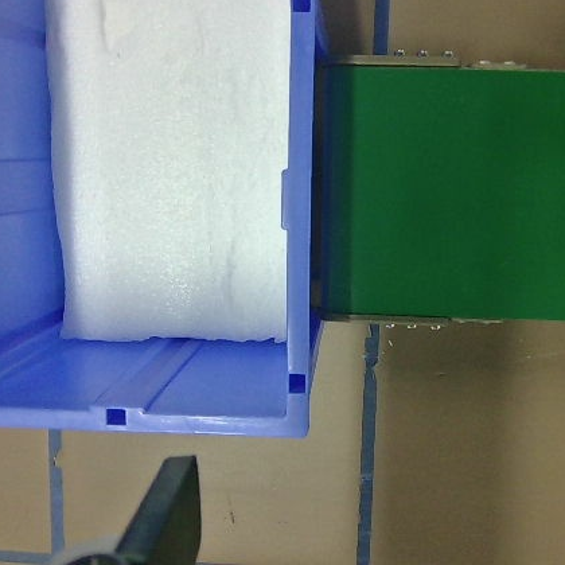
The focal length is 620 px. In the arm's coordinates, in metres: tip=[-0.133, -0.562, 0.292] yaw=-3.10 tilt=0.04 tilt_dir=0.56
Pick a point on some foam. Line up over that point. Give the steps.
Foam: at (168, 41)
Going straight down, the gripper lands at: (370, 294)
Offset right in the picture ≈ -0.129 m
Offset up in the picture ≈ 0.156 m
Picture right, in the arm's axes = (cos(yaw), sin(yaw)) = (cos(-3.10), sin(-3.10)) = (-0.999, -0.042)
Picture up, in the arm's axes = (-sin(yaw), cos(yaw)) = (0.042, -0.999)
Move = offset right × picture right + offset up × picture up = -0.129 × (-0.999, -0.042) + 0.156 × (0.042, -0.999) = (0.135, -0.150) m
New position = tip + move = (-0.133, -0.562) + (0.135, -0.150) = (0.002, -0.712) m
Length of the move = √(0.135² + (-0.150)²) = 0.202 m
Lined up before moving (within 0.02 m)? 0.202 ≥ 0.02, so no
